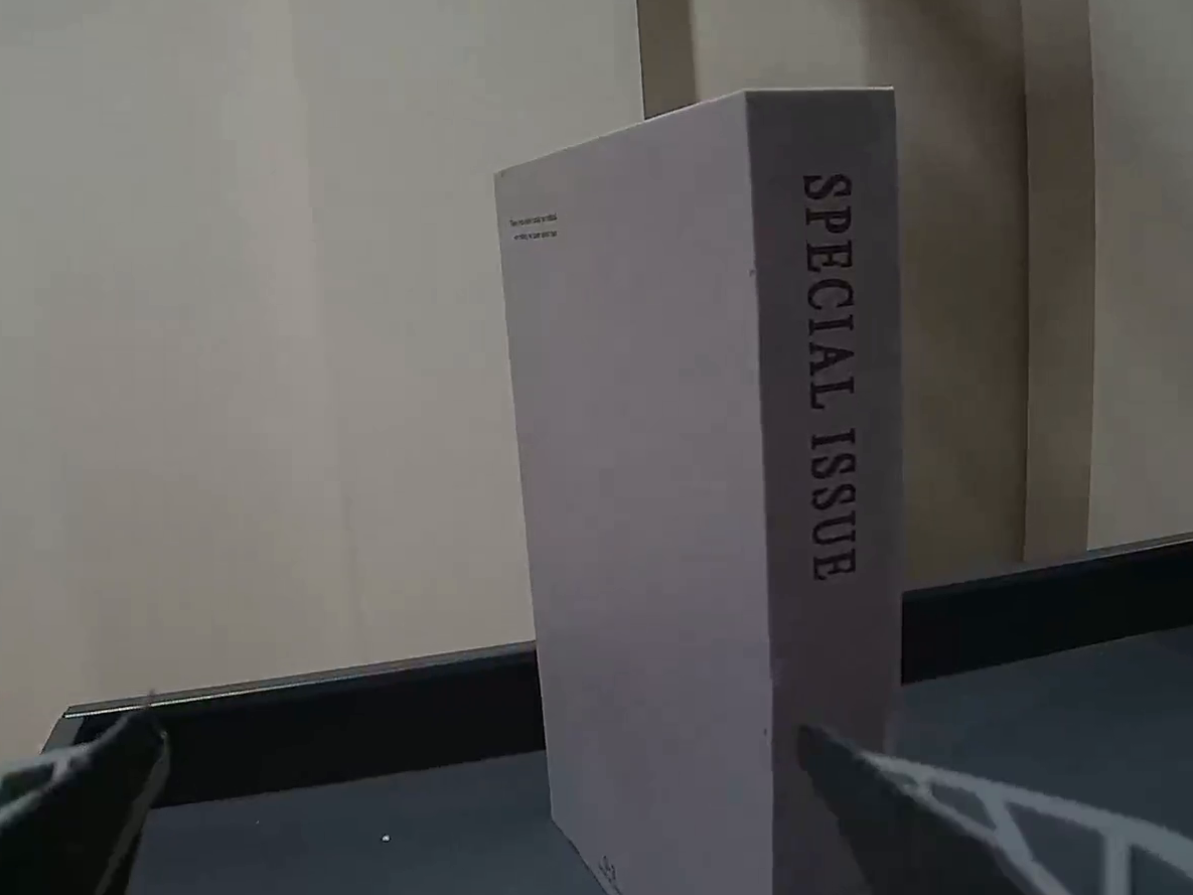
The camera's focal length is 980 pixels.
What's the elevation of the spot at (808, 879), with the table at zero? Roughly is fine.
roughly 8 cm
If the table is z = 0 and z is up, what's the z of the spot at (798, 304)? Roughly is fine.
roughly 22 cm
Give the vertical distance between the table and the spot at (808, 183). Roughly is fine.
roughly 25 cm
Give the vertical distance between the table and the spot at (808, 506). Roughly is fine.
roughly 18 cm
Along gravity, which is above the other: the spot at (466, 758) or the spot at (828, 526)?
the spot at (828, 526)
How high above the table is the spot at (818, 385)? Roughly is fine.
roughly 21 cm
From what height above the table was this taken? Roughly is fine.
roughly 24 cm
